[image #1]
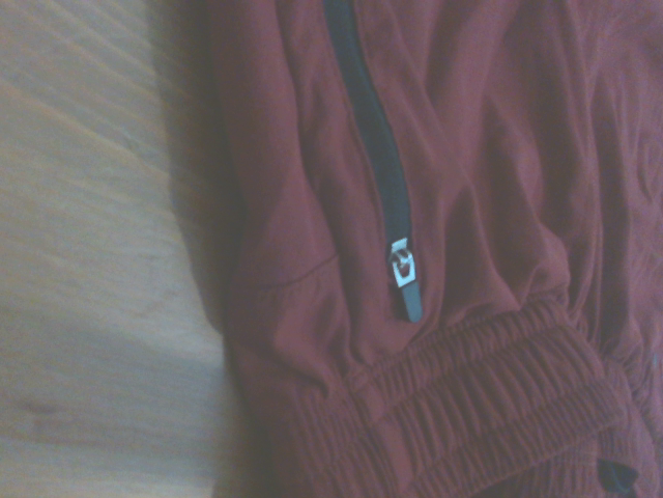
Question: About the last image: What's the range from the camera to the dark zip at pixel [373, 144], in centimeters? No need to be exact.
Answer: Somewhere near 14 cm.

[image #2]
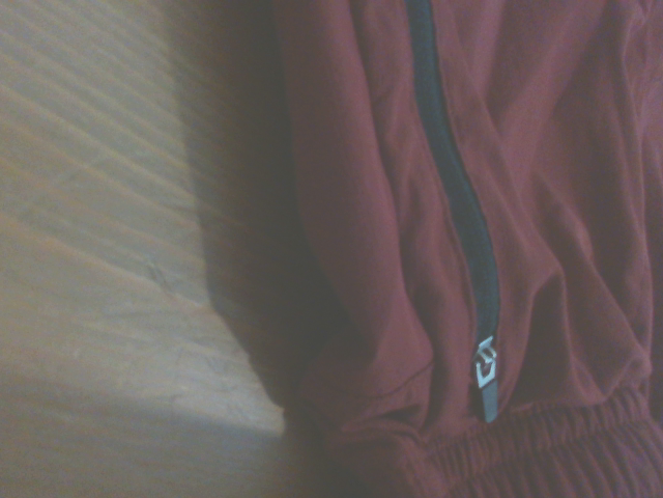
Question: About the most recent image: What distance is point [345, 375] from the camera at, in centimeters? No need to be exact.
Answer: Its depth is about 13 cm.

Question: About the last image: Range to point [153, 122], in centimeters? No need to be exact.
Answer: It's 11 cm away.

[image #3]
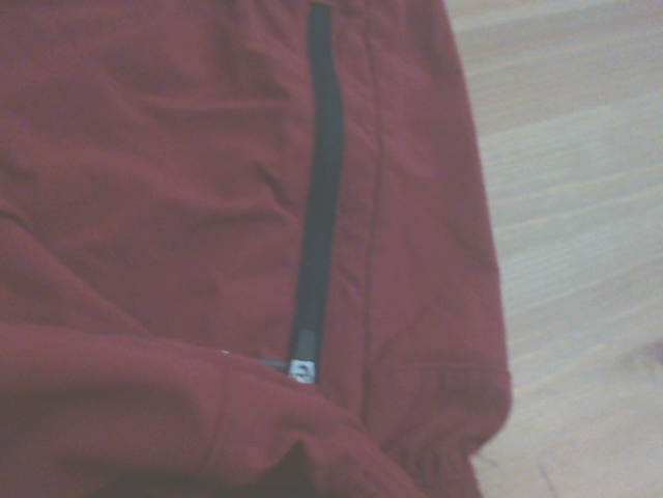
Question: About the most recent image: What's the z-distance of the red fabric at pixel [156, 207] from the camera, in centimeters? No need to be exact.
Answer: Maybe 19 cm.

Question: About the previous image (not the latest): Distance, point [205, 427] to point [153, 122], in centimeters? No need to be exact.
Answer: That's roughly 6 cm.

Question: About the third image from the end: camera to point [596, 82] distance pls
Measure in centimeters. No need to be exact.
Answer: The camera is 26 cm from point [596, 82].

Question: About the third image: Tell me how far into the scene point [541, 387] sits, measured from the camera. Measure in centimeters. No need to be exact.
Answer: Depth: 21 cm.

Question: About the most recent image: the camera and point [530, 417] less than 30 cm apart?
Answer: Yep

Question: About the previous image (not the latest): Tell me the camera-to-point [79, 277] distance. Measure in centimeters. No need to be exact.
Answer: Roughly 10 cm.

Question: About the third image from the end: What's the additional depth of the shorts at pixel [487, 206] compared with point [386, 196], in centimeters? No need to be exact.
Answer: Just about 5 cm.

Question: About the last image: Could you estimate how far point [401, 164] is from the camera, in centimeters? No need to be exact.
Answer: Looks like 22 cm.

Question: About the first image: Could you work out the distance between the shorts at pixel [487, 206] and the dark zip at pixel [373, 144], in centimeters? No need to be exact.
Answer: About 6 cm.

